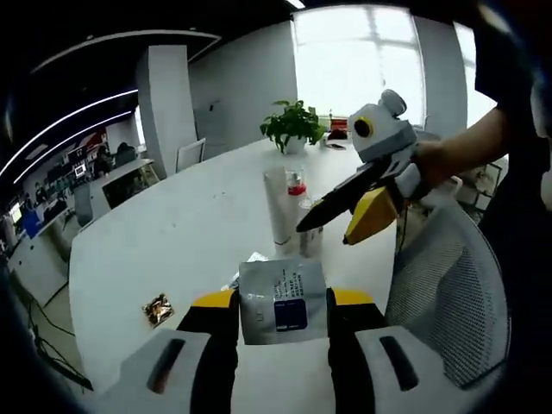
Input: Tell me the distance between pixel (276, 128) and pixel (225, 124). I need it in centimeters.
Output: 248.7
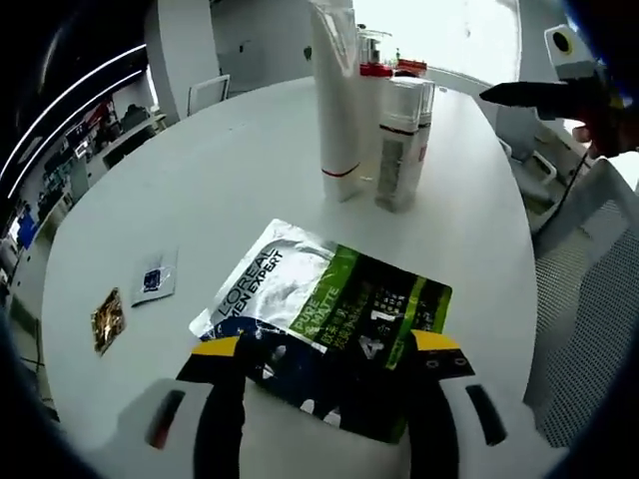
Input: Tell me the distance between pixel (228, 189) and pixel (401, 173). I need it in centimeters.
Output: 20.3
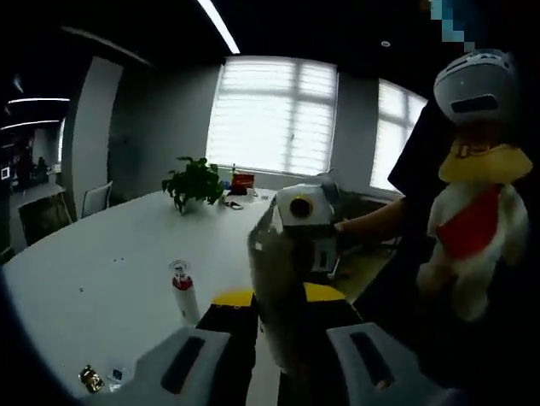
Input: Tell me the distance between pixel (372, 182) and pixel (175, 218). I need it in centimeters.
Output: 252.3
